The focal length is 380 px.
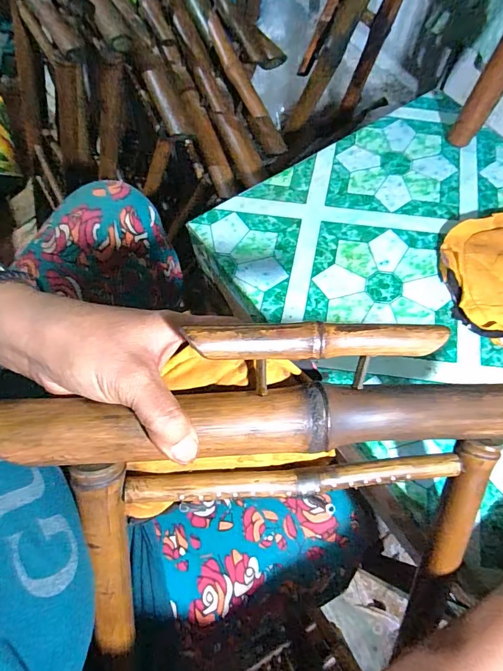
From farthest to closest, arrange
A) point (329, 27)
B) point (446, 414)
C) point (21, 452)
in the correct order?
point (329, 27)
point (446, 414)
point (21, 452)

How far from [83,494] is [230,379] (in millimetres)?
110

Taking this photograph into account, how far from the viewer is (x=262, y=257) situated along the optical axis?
443 mm

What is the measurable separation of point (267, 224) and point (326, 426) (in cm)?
29.8

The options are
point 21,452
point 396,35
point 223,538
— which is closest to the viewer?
point 21,452

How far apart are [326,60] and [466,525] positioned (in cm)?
64.6

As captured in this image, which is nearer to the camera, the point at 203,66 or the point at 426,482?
the point at 426,482

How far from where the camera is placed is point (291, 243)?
0.45m

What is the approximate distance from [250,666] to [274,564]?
442 millimetres

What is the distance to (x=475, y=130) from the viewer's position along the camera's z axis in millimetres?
495

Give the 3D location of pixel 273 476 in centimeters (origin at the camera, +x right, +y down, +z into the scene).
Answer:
(1.5, 9.8, 25.7)

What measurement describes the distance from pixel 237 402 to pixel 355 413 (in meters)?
0.07

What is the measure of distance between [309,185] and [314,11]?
1.566 ft

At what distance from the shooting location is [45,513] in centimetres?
21.1

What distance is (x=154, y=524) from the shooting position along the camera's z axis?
0.38m

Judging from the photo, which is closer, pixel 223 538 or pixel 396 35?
pixel 223 538

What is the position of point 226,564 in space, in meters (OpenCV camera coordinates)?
(-0.025, 0.232, 0.372)

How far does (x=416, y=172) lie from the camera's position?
0.49m

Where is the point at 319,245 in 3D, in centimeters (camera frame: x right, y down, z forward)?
(7.9, -9.9, 44.9)

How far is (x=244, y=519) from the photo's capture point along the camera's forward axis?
1.307 ft

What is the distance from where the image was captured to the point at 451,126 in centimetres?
51.4

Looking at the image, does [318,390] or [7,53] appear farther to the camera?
[7,53]

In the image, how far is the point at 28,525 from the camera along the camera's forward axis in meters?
0.20
